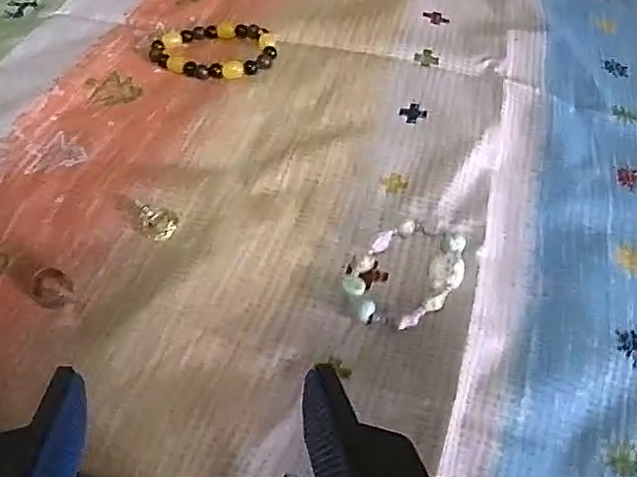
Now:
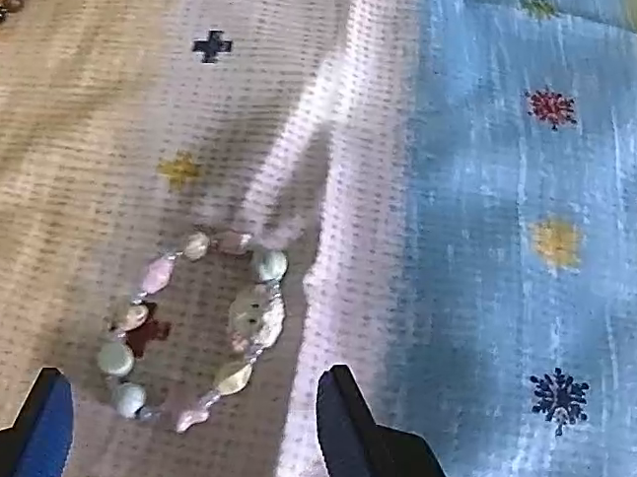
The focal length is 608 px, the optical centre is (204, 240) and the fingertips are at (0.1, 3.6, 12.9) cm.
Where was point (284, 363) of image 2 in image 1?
[466, 296]
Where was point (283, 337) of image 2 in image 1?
[464, 282]
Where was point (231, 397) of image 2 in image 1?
[432, 312]
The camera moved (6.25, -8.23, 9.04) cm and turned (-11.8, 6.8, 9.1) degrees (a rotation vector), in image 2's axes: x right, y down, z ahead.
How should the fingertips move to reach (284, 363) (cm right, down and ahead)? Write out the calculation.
In image 1: (466, 296)
Lens distortion: noticeable, but triangulation still works here
With the camera's turn undone = (466, 296) rotated by (11.8, -6.8, -9.1) degrees = (382, 136)
Shift in y = 136 − 363 = -227 px
Pixels from centre = 136 − 240 = -104 px
Depth = (focal length × move down − pixels from centre × move ahead) / shift = (608 × (-8.23) − (-104) × 9.04) / (-227) = (-5003.84 − (-940.16)) / (-227) = -4063.68 / (-227) = 17.9 cm
Right of the camera = (x − centre x) × depth / focal length = (284 − 204) × 17.9 / 608 = 2.4 cm
Down from the camera = (y − centre y) × depth / focal length = (363 − 240) × 17.9 / 608 = 3.6 cm
Offset = (right, down, depth) − fingertips = (2.4, 3.6, 17.9) − (0.1, 3.6, 12.9) = (2.3, 0.0, 5.0) cm
Would closing now pinch that exact spot? no
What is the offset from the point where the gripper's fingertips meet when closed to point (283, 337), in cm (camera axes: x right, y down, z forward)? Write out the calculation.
In image 1: (464, 282)
Lens distortion: noticeable, but triangulation still works here
With the camera's turn undone = (464, 282) rotated by (11.8, -6.8, -9.1) degrees = (379, 122)
Shift in y = 122 − 337 = -215 px
Pixels from centre = 122 − 240 = -118 px
Depth = (focal length × move down − pixels from centre × move ahead) / shift = (608 × (-8.23) − (-118) × 9.04) / (-215) = (-5003.84 − (-1066.72)) / (-215) = -3937.12 / (-215) = 18.3 cm
Right of the camera = (x − centre x) × depth / focal length = (283 − 204) × 18.3 / 608 = 2.4 cm
Down from the camera = (y − centre y) × depth / focal length = (337 − 240) × 18.3 / 608 = 2.9 cm
Offset = (right, down, depth) − fingertips = (2.4, 2.9, 18.3) − (0.1, 3.6, 12.9) = (2.3, -0.7, 5.4) cm
Would closing now pinch that exact spot? no
